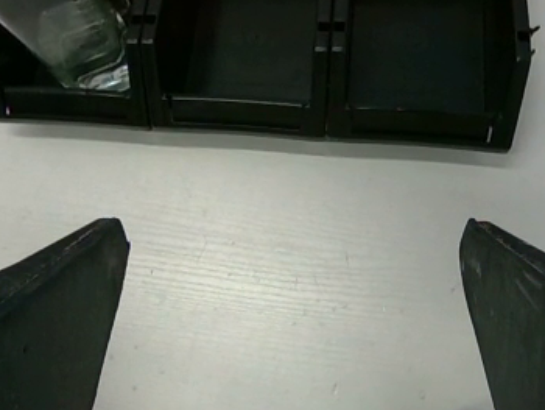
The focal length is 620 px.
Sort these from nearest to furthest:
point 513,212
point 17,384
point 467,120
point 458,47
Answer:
point 17,384
point 467,120
point 513,212
point 458,47

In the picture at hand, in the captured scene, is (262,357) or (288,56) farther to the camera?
(288,56)

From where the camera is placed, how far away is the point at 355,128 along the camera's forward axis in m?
0.40

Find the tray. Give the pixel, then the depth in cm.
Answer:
[419,122], 39.3 cm

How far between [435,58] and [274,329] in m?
0.23

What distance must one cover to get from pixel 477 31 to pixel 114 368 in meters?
0.35

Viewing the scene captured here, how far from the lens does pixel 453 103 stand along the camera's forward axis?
16.95 inches

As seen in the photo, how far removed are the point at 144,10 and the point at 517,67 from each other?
0.779 feet

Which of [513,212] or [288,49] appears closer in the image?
[513,212]

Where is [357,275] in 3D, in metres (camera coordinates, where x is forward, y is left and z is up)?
(0.410, -0.056, -0.046)

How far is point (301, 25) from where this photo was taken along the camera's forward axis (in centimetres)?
46.0

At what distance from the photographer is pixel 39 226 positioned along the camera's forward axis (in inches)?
17.46

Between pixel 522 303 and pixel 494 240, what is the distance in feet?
0.06

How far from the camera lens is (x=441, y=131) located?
395mm

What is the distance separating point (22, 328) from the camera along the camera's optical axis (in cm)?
10.0

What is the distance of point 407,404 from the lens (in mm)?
387

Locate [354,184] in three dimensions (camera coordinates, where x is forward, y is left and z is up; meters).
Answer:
(0.426, -0.057, 0.015)

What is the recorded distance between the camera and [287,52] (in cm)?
45.5
